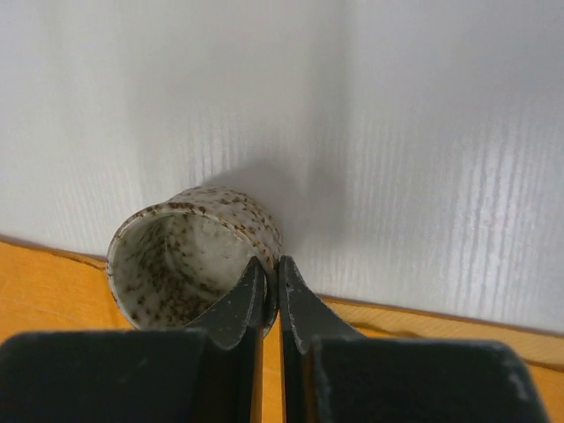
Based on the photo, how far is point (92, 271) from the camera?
20.8cm

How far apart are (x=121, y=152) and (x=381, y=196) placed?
13.1 cm

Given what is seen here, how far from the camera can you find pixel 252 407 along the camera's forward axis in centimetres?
6.3

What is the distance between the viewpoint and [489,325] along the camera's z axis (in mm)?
152

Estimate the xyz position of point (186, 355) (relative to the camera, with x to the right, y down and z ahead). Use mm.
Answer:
(-9, 13, 32)

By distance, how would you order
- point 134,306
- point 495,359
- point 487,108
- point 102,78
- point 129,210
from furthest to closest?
point 129,210 → point 102,78 → point 134,306 → point 487,108 → point 495,359

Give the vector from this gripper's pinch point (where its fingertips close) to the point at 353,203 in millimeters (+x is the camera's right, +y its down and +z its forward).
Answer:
(35, -25, 3)

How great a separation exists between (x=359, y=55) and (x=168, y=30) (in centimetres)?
8.4

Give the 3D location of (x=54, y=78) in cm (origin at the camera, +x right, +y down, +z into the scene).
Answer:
(-11.7, -6.9, 17.5)

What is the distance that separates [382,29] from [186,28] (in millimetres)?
82

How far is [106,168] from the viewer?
0.603 feet

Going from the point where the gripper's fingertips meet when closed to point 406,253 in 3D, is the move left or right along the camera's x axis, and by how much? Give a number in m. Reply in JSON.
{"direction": "right", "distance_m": 0.059}

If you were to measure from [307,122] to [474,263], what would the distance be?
9.3 centimetres

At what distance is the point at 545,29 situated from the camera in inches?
4.51

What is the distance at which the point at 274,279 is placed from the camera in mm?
112

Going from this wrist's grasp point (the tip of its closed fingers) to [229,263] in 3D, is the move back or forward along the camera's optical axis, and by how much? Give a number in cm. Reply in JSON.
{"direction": "forward", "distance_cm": 2.1}

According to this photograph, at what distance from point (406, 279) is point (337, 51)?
10.2 cm

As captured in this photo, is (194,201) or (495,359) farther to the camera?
(194,201)

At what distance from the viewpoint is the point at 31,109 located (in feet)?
0.608

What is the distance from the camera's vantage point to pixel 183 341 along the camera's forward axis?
0.108 feet

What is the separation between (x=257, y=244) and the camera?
0.420ft

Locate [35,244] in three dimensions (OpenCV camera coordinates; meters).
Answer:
(-0.158, 0.019, 0.219)

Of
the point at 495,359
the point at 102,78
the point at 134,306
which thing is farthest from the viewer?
the point at 102,78

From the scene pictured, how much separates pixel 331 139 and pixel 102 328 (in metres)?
0.191

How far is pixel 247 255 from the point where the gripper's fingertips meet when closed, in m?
0.023
